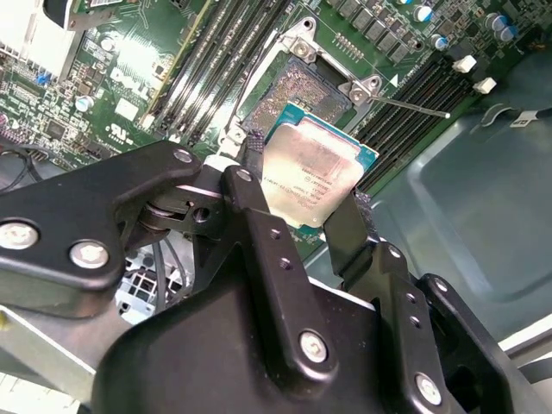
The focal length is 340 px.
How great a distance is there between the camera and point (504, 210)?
0.569 feet

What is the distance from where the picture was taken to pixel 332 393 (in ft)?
0.206

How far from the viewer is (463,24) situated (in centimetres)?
20.0

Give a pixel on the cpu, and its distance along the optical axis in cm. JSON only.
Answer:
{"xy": [316, 168], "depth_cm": 14.3}

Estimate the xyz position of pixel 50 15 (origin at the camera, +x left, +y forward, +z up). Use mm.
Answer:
(95, 143, 81)

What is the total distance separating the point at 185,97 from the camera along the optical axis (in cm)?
22.4

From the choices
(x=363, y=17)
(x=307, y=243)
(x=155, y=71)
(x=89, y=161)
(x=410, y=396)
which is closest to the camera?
(x=410, y=396)

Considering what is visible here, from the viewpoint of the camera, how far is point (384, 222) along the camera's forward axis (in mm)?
245

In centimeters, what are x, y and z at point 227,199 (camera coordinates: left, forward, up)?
(1.4, 10.2, 0.2)

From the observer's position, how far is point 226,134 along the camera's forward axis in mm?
239

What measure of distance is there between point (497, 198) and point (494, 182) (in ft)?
0.040

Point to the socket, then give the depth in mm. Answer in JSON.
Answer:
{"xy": [303, 95], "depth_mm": 225}

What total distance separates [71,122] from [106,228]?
0.214 meters

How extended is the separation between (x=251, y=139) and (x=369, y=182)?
0.146m

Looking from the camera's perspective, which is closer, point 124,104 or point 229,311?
point 229,311

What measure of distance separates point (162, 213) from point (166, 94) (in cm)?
14.7

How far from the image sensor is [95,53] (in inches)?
8.44

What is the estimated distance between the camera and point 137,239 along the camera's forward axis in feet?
0.322
